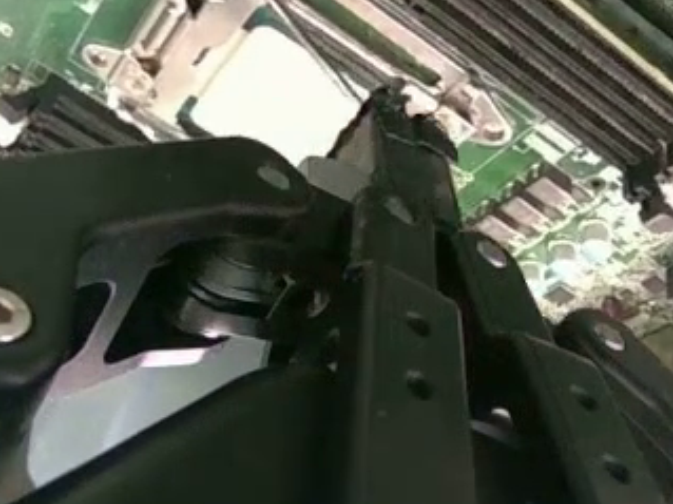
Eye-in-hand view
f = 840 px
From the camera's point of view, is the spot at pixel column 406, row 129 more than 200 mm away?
No
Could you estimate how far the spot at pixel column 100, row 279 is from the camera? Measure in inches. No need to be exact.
Approx. 4 in
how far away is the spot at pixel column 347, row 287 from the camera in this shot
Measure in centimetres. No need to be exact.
Approx. 10 cm
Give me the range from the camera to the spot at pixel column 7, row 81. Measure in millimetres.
Approx. 242 mm
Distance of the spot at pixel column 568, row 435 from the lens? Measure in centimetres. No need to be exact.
Approx. 8 cm
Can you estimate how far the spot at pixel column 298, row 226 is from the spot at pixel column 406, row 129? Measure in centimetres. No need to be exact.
Approx. 4 cm
